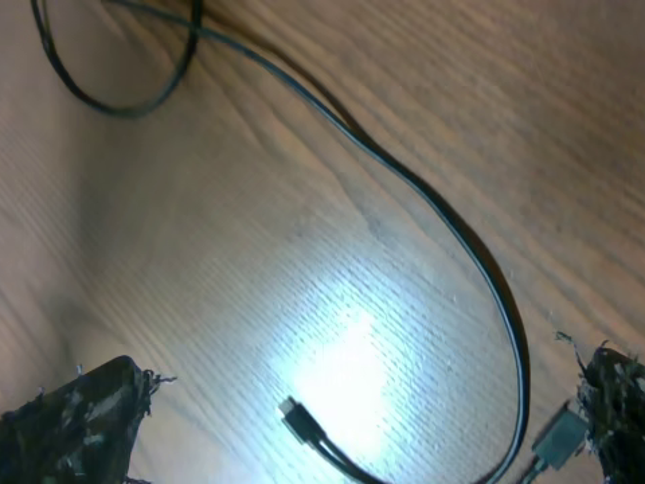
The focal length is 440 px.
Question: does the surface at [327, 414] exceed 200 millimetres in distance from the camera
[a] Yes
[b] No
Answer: a

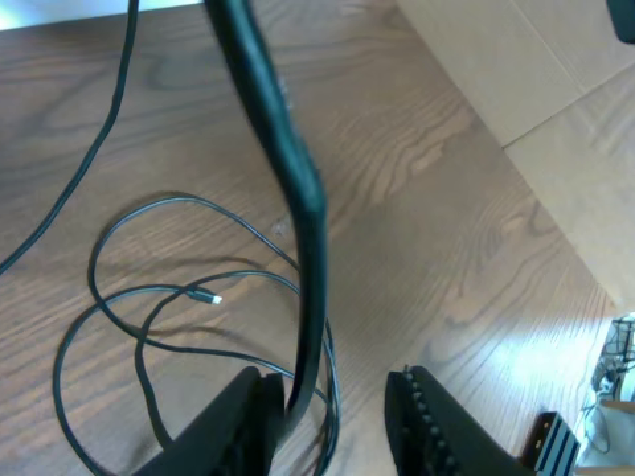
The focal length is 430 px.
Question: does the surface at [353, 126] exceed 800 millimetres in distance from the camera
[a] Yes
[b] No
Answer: b

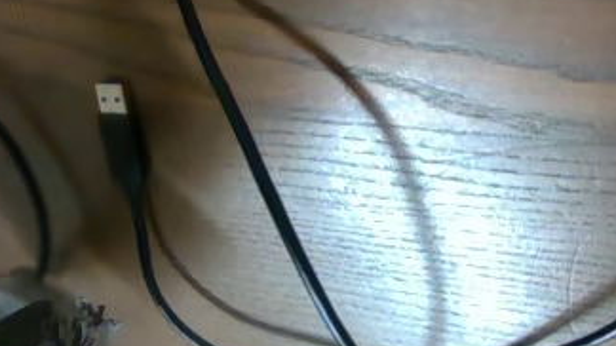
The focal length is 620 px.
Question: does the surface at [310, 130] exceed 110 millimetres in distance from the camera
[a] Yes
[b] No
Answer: a

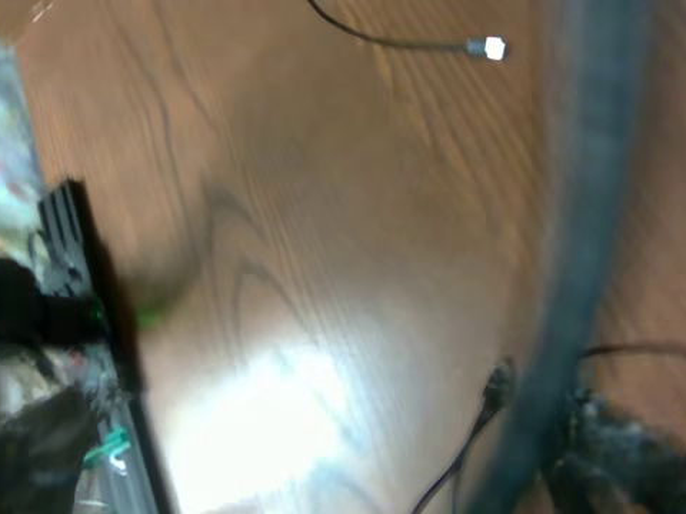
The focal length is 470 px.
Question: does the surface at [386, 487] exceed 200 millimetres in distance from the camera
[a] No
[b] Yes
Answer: b

